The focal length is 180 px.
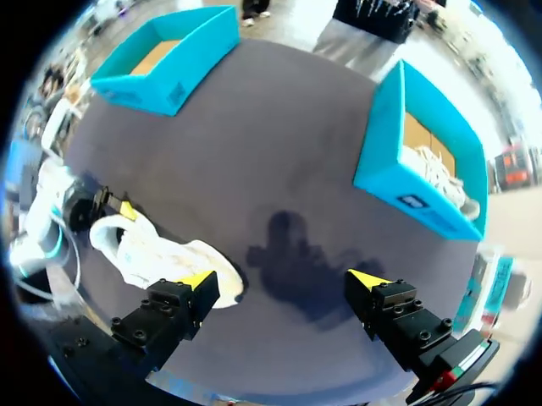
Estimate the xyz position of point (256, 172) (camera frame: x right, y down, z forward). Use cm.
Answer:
(-4.8, -6.4, 31.3)

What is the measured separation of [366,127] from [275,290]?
15.35 inches

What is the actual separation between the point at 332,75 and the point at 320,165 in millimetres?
261

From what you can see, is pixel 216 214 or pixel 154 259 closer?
pixel 154 259

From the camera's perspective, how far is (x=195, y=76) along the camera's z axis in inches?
11.21

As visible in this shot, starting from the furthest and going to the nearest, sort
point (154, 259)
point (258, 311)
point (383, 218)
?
point (383, 218), point (258, 311), point (154, 259)

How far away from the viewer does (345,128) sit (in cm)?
33.5

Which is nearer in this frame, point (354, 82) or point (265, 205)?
point (265, 205)

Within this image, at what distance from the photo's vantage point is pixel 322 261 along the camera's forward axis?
0.311 metres

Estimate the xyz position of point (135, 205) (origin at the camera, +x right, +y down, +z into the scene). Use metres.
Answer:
(-0.317, -0.006, 0.285)

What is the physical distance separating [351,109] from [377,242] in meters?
0.297

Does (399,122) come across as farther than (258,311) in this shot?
No

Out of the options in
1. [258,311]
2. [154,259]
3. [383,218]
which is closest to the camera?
[154,259]

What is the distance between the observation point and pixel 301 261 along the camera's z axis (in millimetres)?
307

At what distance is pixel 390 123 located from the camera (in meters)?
0.227

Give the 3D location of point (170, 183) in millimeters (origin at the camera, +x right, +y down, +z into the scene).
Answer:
(-219, -47, 297)

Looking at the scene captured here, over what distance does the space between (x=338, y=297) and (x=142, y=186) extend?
1.517 ft

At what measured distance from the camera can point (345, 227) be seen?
1.046ft

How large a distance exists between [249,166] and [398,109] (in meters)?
0.277

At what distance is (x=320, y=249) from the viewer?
0.312 meters

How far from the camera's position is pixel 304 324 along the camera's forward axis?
11.72 inches

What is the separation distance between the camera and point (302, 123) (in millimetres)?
328

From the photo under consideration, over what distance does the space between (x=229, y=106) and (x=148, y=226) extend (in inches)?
11.49
